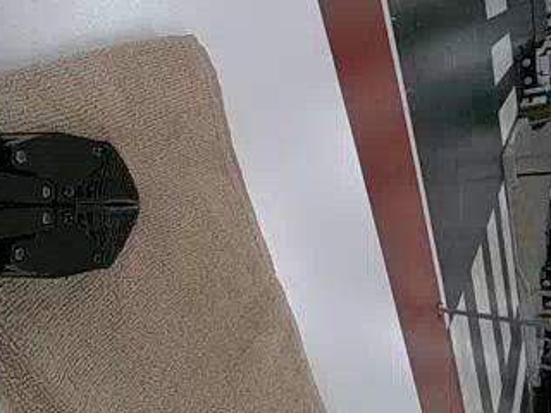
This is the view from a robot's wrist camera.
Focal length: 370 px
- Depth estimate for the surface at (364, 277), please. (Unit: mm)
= 393
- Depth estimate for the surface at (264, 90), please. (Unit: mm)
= 282
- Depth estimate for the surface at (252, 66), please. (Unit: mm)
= 273
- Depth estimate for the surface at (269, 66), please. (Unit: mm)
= 287
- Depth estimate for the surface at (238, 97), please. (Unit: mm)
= 261
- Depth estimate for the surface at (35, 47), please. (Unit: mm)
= 165
